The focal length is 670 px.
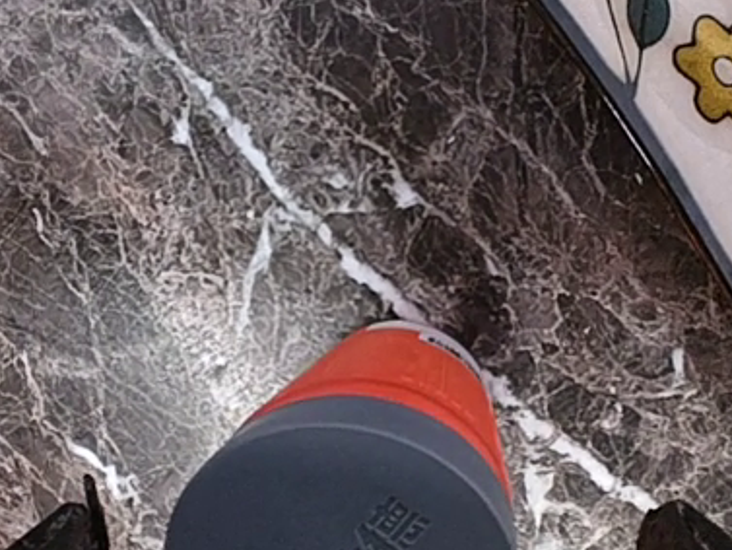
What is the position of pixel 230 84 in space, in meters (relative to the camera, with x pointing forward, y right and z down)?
(0.193, -0.041, -0.057)

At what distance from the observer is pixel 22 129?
0.675ft

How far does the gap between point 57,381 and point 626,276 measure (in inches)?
7.28

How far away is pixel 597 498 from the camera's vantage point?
0.607ft

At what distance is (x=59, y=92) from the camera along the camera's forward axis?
20.3 cm

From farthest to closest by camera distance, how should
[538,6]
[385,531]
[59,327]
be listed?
[59,327] > [538,6] > [385,531]

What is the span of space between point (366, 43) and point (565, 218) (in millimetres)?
77

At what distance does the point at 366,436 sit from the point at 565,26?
0.408 feet

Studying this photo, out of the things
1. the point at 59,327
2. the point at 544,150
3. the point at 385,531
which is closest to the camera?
the point at 385,531

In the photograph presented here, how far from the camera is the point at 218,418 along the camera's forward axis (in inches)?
7.92

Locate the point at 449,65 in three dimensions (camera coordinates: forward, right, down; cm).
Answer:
(18.3, 2.4, -6.0)

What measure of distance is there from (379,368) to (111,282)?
0.12m

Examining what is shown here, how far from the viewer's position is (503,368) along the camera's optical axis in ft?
0.61

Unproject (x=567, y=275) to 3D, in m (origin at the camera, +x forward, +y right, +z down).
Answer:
(0.182, 0.057, 0.001)

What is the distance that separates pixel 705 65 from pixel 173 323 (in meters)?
0.17

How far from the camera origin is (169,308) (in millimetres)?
201

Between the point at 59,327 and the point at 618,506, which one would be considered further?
the point at 59,327

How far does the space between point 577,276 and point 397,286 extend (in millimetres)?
51

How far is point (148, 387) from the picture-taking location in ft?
0.67

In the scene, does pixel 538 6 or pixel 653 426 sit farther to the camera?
pixel 653 426

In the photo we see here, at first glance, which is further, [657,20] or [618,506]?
[618,506]

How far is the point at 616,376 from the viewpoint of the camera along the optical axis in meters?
0.18

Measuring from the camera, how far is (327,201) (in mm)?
191
